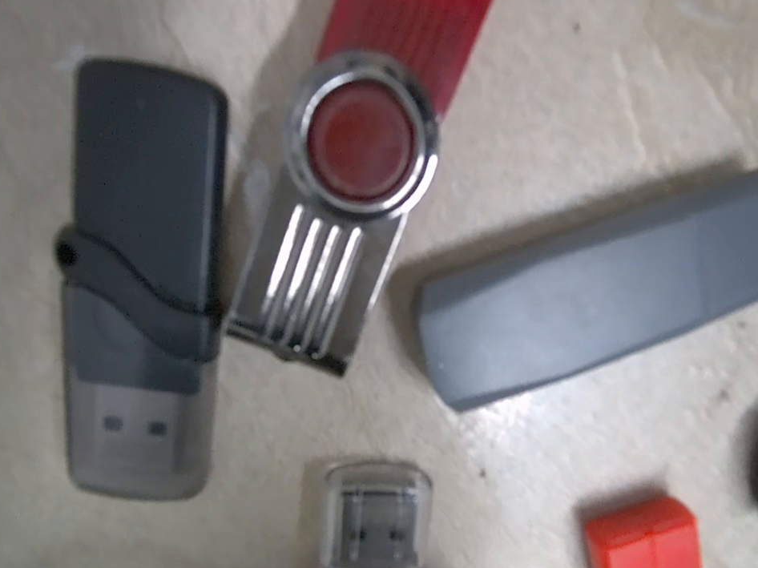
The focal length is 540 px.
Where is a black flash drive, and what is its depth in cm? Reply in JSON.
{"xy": [136, 250], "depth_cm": 6.8}
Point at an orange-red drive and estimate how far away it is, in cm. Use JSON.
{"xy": [644, 544], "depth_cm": 8.8}
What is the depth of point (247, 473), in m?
0.081
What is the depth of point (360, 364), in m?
0.079
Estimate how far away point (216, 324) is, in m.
0.073
